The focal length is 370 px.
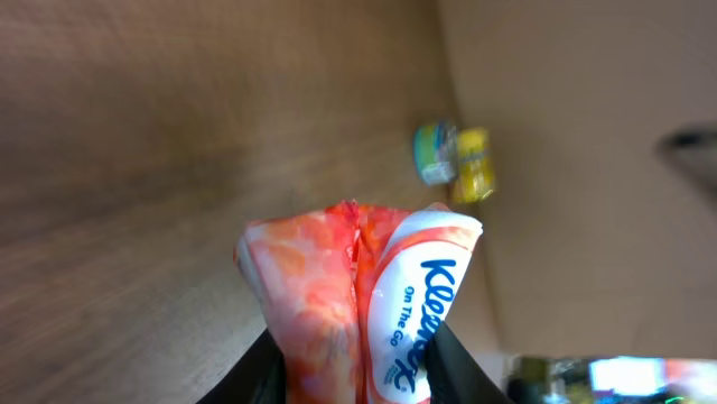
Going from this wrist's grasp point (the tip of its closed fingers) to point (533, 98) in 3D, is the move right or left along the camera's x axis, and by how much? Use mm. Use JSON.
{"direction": "right", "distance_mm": 278}

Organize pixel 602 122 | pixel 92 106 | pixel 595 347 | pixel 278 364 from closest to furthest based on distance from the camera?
pixel 278 364 → pixel 92 106 → pixel 602 122 → pixel 595 347

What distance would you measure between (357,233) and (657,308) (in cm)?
73.2

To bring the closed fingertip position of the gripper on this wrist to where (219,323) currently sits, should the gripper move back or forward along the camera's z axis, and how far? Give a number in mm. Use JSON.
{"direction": "forward", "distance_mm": 67}

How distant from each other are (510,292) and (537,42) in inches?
17.40

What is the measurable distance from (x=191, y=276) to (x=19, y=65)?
3.56 inches

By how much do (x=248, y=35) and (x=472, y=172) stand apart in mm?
374

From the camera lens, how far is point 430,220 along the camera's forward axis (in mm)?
81

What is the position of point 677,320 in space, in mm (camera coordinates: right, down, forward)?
(524, 193, 592)

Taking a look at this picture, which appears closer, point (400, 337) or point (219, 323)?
point (400, 337)

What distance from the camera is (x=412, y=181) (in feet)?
1.321

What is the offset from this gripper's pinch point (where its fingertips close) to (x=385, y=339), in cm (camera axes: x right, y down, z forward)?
(0.7, -0.4, -1.7)

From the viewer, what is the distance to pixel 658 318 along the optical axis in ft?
1.974

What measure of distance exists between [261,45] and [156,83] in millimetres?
78

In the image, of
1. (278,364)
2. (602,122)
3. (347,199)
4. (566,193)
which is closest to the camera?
(278,364)

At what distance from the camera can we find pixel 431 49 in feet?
1.774

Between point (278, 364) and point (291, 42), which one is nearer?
point (278, 364)

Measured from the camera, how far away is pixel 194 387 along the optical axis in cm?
14.8

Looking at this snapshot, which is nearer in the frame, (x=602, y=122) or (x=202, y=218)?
(x=202, y=218)

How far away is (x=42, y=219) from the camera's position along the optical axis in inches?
4.35

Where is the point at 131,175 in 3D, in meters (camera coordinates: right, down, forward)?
(-0.086, -0.010, 0.136)

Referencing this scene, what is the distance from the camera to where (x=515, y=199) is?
63.7cm

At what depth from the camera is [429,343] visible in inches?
3.01

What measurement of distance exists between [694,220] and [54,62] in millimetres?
736

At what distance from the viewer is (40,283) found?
0.356ft

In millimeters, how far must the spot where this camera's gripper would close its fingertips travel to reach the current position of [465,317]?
480

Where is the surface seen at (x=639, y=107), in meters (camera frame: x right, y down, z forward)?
(0.404, -0.138, 0.519)
